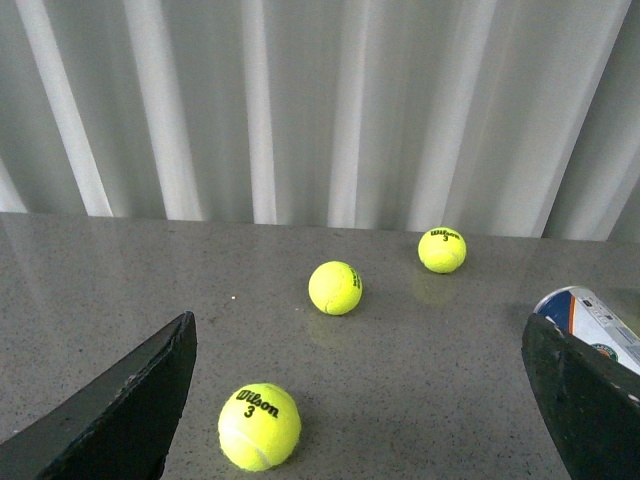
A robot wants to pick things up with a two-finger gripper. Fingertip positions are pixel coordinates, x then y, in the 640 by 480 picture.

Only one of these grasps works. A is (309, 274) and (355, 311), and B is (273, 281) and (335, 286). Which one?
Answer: A

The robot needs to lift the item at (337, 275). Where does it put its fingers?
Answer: [[301, 293], [368, 287]]

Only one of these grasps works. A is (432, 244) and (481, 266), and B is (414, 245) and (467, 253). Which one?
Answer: B

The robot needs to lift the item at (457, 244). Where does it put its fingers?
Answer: [[415, 244], [464, 264]]

